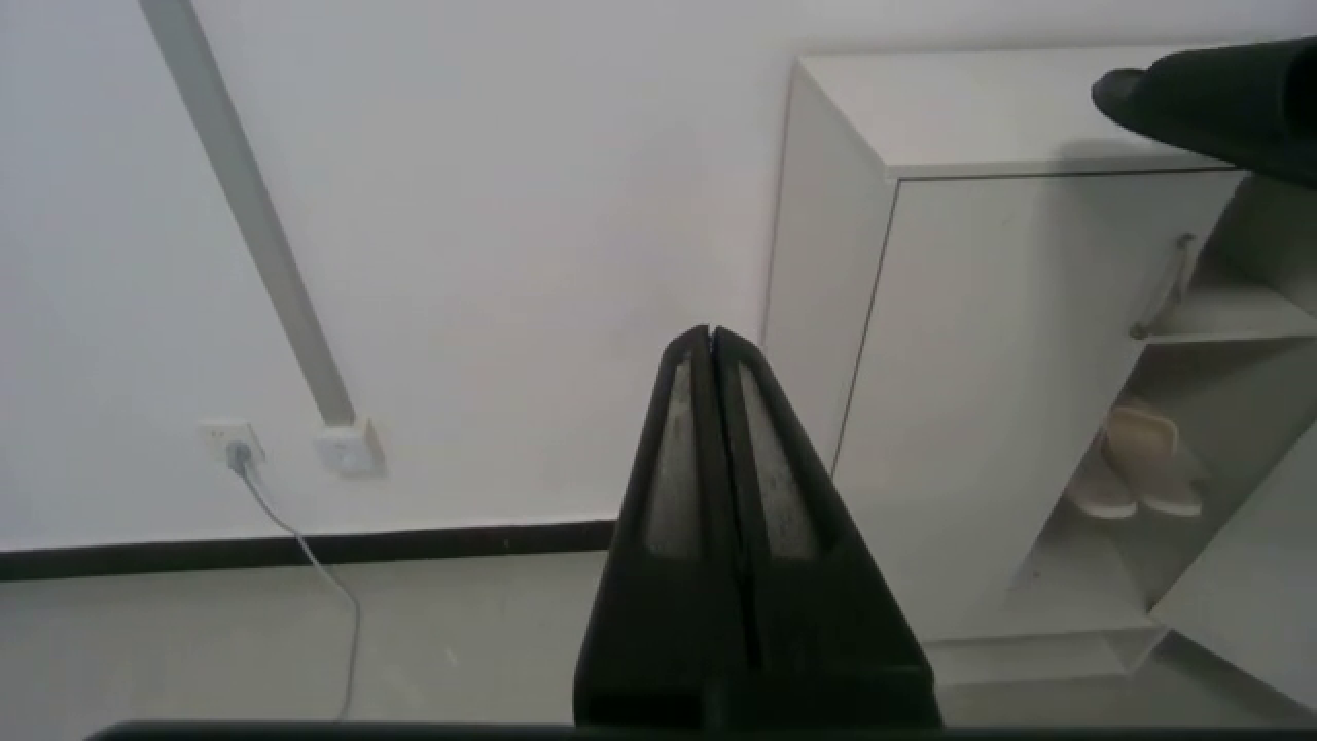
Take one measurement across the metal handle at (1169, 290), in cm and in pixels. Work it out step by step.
True size ≈ 7.5 cm
Endpoints: (1145, 339), (1196, 238)
Size in pixels = √((1196 - 1145)² + (339 - 238)²) = 113 px
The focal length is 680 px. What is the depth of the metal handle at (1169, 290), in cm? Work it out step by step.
Distance = focal length × true size / size in pixels = 680 × 7.5 / 113 = 45.1 cm
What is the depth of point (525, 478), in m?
0.898
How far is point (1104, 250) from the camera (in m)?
0.427
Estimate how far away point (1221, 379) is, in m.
0.681
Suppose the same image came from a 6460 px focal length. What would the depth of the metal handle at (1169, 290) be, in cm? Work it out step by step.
Distance = focal length × true size / size in pixels = 6460 × 7.5 / 113 = 428.8 cm
